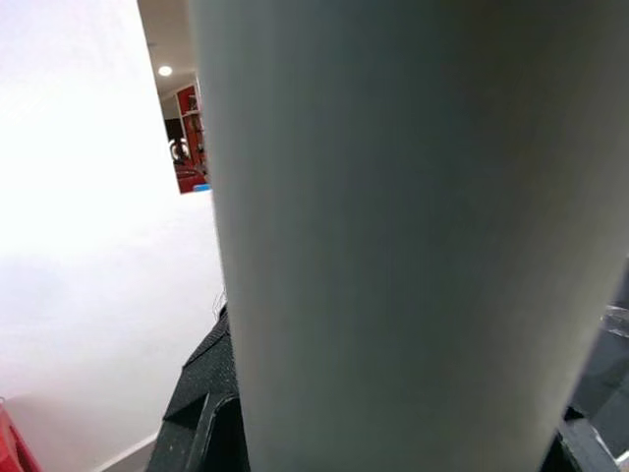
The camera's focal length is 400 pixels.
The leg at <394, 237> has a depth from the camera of five centimetres.
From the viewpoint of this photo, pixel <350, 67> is five centimetres away.
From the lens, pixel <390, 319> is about five centimetres away.
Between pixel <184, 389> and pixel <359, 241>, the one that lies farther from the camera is pixel <184, 389>.
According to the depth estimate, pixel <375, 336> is five centimetres from the camera.
